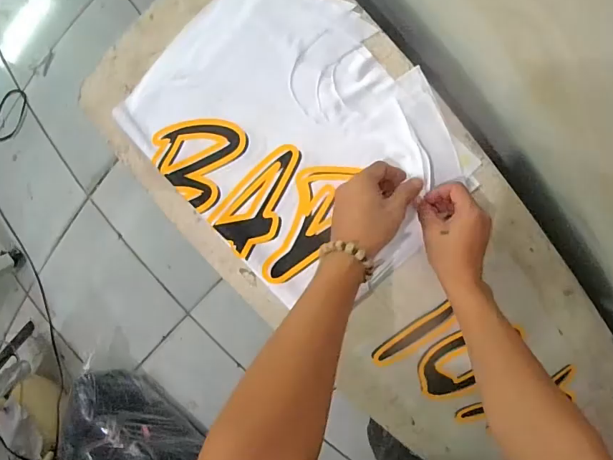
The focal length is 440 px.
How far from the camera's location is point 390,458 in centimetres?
63.6

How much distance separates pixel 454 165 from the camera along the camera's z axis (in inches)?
21.21

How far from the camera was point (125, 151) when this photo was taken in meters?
0.58

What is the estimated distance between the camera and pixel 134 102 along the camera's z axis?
1.843ft

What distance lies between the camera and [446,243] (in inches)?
18.08

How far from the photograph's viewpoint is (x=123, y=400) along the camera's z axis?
0.96 meters

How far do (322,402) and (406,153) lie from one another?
0.32 metres

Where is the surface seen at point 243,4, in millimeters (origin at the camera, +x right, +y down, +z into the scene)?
(-97, -290, 521)

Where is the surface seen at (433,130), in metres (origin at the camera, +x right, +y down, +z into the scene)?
(0.158, -0.129, 0.534)

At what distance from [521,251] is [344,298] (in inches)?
11.90

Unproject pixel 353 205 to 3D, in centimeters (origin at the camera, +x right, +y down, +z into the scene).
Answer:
(5.0, -2.6, 46.9)

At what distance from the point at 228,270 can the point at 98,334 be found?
2.256 ft

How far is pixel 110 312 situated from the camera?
1058mm

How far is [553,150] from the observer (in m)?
0.45

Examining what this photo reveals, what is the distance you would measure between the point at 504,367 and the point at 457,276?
0.366ft

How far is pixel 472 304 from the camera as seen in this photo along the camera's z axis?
16.66 inches

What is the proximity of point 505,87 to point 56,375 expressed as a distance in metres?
1.31
